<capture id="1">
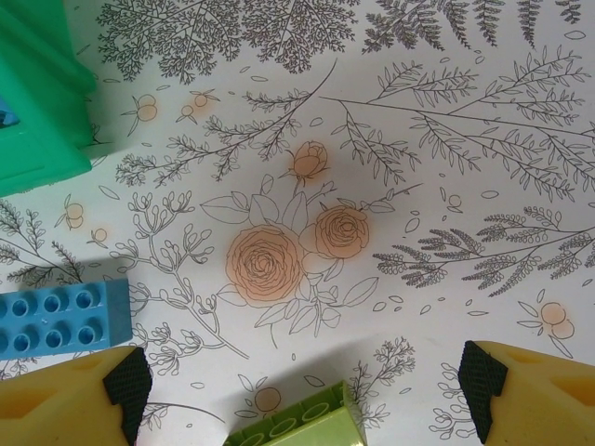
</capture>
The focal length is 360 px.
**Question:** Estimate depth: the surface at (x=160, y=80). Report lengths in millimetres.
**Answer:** 196mm

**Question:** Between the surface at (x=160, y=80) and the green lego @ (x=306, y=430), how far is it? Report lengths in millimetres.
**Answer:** 186mm

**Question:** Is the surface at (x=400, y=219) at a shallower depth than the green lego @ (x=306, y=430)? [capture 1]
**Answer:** No

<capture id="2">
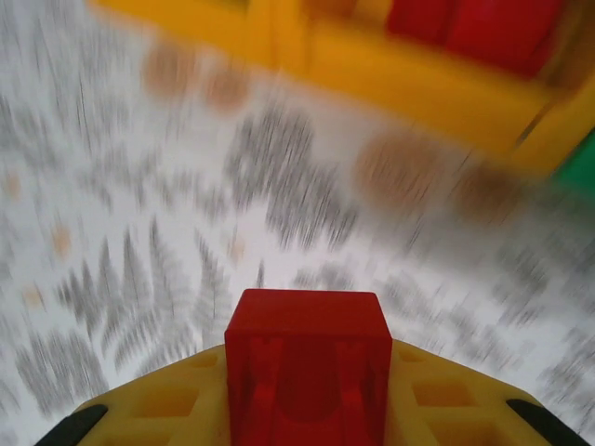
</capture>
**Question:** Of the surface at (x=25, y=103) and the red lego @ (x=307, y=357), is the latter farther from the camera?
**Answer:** No

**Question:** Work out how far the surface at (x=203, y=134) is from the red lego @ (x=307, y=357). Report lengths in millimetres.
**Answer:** 166mm

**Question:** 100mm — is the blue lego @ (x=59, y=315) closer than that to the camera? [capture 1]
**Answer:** No

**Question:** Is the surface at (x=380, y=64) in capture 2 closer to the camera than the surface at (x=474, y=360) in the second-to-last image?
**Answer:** No

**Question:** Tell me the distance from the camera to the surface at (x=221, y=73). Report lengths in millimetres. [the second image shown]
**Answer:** 206mm

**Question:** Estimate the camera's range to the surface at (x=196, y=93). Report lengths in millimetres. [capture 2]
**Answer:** 210mm

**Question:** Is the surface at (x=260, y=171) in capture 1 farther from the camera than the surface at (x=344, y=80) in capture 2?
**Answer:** Yes

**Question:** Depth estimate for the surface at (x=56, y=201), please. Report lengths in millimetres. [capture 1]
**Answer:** 196mm

